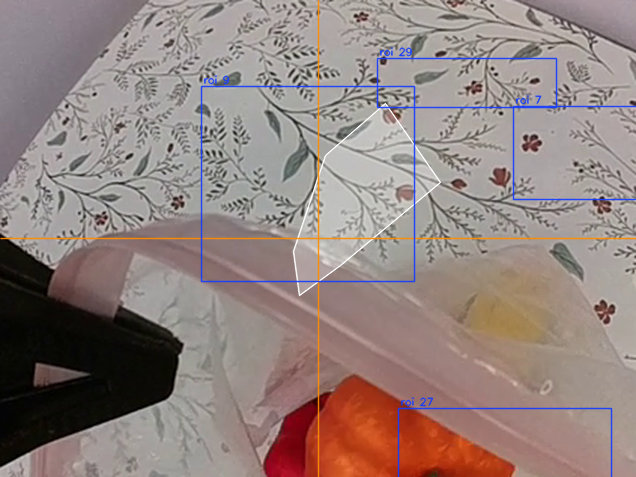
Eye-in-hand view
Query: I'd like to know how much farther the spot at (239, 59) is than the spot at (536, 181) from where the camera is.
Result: 5 inches.
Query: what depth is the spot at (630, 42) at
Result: 15 inches.
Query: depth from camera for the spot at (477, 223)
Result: 14 inches.
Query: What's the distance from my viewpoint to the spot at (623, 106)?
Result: 14 inches.
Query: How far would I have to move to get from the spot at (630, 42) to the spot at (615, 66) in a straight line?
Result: 2 inches.
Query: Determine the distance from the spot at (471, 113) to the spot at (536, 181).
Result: 3 inches.
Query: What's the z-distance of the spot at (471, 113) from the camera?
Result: 16 inches.
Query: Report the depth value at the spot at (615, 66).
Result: 15 inches.
